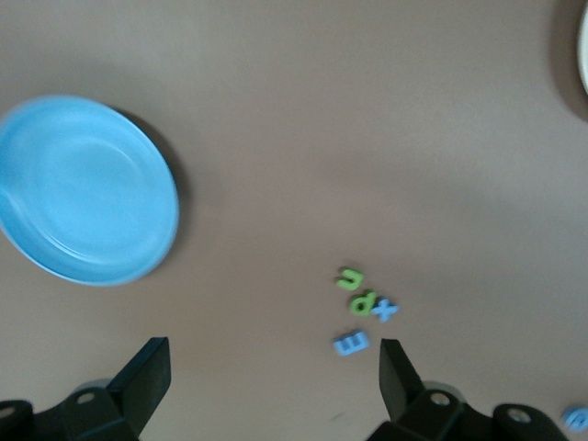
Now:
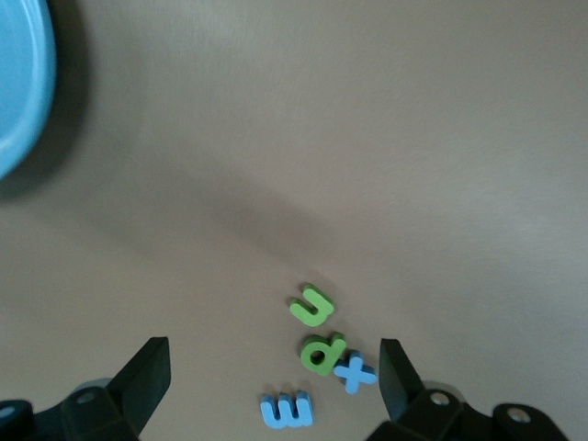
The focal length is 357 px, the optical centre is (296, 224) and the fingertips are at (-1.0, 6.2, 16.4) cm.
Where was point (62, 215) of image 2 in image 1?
[190, 268]
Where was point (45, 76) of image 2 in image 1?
[175, 202]
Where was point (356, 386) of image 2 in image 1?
[387, 316]
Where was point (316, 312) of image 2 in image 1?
[353, 281]
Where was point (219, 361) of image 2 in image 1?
[302, 326]
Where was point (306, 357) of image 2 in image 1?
[353, 309]
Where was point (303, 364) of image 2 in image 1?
[353, 313]
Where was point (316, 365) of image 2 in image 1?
[360, 311]
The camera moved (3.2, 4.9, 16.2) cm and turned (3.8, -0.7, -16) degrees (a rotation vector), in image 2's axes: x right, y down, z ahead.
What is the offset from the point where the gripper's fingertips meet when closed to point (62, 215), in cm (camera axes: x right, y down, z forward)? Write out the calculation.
Same point in image 1: (190, 268)
Lens distortion: small
Corrected for the turn = (190, 268) rotated by (-3.8, 0.7, 16) degrees = (183, 261)
Disparity in x = 183 - 62 = 121 px
Pixels from centre = 183 - 296 = -113 px
Depth = (focal length * move right - pixels from centre * move ahead) / disparity = (357 * 3.2 - (-113) * 16.2) / 121 = (1142.4 - (-1830.6)) / 121 = 2973 / 121 = 24.6 cm
Right of the camera = (x - centre x) * depth / focal length = (62 - 296) * 24.6 / 357 = -16.1 cm
Down from the camera = (y - centre y) * depth / focal length = (215 - 224) * 24.6 / 357 = -0.6 cm
Offset = (right, down, depth) - fingertips = (-16.1, -0.6, 24.6) - (-1.0, 6.2, 16.4) = (-15.1, -6.8, 8.2) cm
Between the fingers? no
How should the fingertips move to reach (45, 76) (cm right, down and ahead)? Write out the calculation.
Same point in image 1: (175, 202)
Lens distortion: small
Corrected for the turn = (175, 202) rotated by (-3.8, 0.7, 16) degrees = (188, 194)
Disparity in x = 188 - 45 = 143 px
Pixels from centre = 188 - 296 = -108 px
Depth = (focal length * move right - pixels from centre * move ahead) / disparity = (357 * 3.2 - (-108) * 16.2) / 143 = (1142.4 - (-1749.6)) / 143 = 2892 / 143 = 20.2 cm
Right of the camera ~ -14.4 cm
Down from the camera ~ -8.5 cm
Offset = (right, down, depth) - fingertips = (-14.4, -8.5, 20.2) - (-1.0, 6.2, 16.4) = (-13.4, -14.7, 3.8) cm
Between the fingers? no
